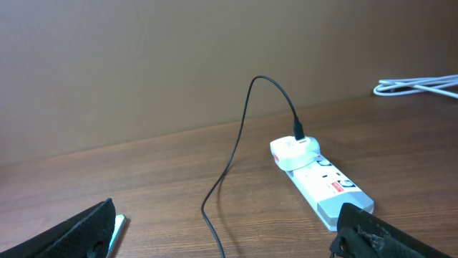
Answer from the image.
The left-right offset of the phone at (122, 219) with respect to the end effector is 17.1 cm left.
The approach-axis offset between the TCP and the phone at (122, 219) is 20.5 cm.
